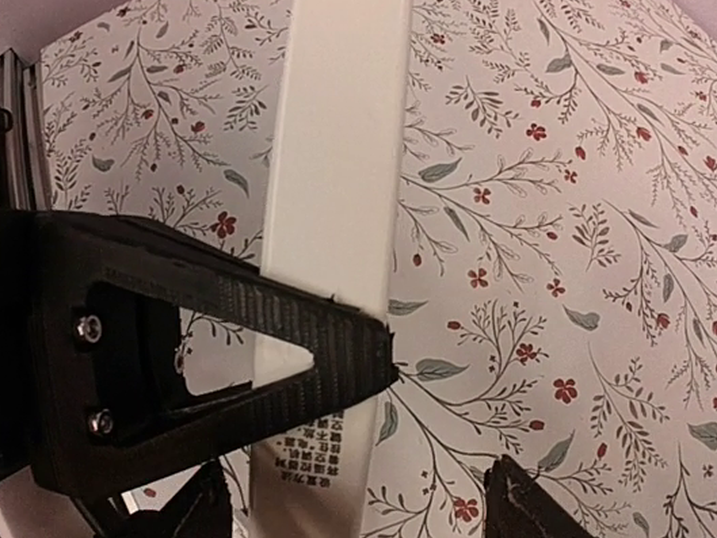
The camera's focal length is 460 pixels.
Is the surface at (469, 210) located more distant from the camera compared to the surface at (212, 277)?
yes
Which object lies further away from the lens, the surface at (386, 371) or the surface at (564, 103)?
the surface at (564, 103)
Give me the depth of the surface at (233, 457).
~26.1 cm
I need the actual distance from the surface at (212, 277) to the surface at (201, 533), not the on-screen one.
~5.0 cm
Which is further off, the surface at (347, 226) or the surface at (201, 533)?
the surface at (347, 226)
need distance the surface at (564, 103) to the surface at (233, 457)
~36.6 cm
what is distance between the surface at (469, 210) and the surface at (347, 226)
~23.5 cm
